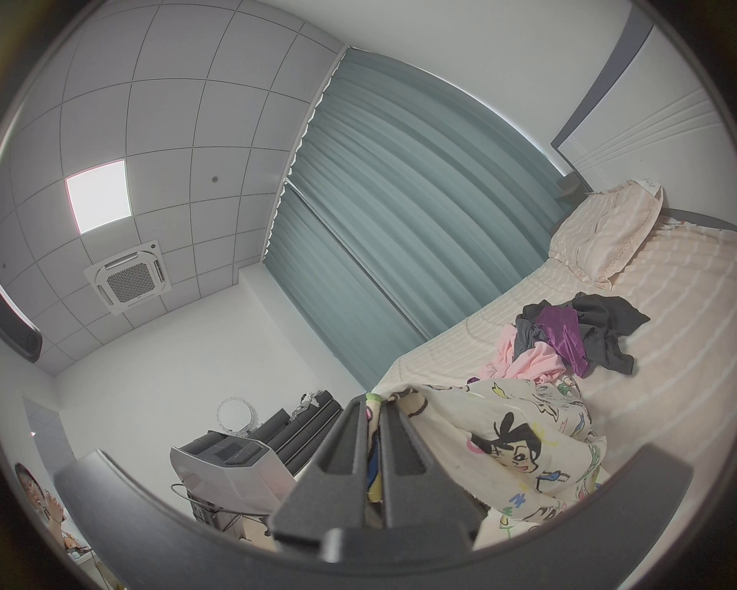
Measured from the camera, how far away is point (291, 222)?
2.491 m

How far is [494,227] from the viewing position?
127.6cm

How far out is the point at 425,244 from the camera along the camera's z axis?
162.5 centimetres

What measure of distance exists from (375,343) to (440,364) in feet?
4.755

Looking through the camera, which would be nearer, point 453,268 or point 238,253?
point 453,268

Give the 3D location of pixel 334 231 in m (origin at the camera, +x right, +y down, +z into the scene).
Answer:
(-0.371, -0.703, 2.113)

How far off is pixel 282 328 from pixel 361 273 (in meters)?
1.611

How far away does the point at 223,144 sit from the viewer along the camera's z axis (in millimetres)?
1334

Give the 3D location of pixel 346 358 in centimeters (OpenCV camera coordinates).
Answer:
(-31.2, 93.7, 286.6)

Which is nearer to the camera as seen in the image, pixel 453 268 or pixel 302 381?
pixel 453 268

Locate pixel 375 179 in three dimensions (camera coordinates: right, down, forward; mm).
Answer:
(74, -1042, 1637)

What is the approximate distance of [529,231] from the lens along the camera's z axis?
1143 millimetres

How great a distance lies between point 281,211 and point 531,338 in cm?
295.5

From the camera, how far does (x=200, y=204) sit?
5.403 feet

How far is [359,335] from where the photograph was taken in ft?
8.305

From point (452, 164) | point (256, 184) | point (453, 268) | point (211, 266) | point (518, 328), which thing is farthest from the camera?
point (211, 266)

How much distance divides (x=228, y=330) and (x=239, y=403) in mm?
1144

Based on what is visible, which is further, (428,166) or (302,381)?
(302,381)

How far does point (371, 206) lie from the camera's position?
1767mm

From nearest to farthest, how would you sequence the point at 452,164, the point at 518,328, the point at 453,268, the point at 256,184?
the point at 518,328 < the point at 452,164 < the point at 453,268 < the point at 256,184

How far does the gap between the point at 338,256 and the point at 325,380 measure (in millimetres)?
1791

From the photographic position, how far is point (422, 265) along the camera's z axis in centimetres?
171.9

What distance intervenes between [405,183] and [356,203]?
0.540 m
